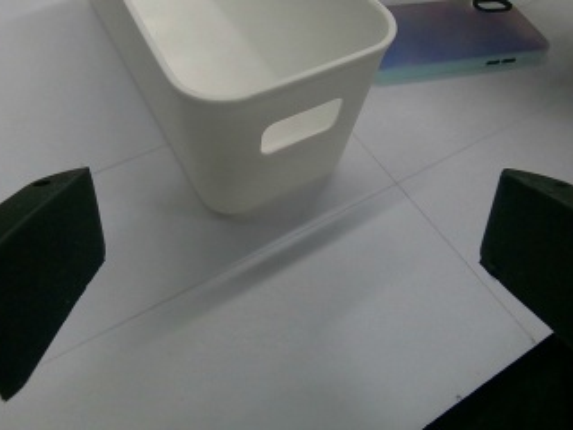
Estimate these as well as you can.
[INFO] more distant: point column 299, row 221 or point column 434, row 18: Point column 434, row 18
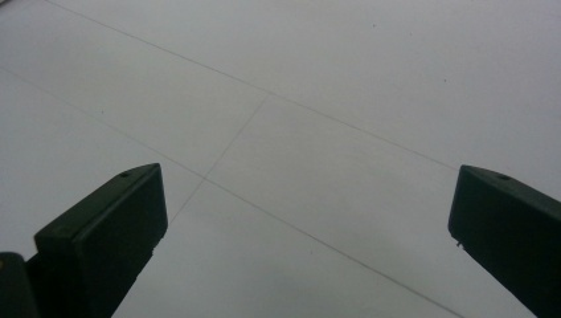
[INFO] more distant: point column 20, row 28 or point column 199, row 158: Point column 20, row 28
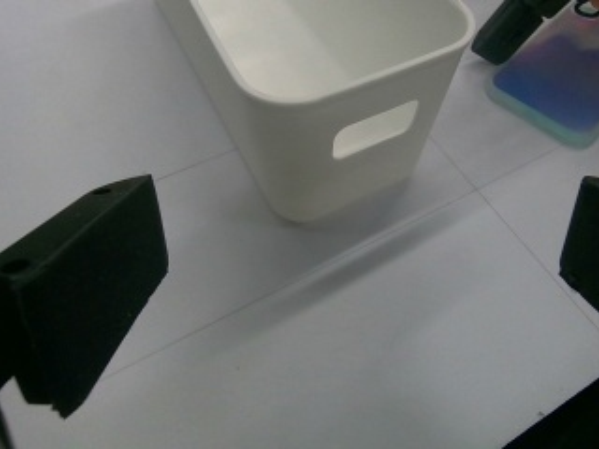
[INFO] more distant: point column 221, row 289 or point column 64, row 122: Point column 64, row 122
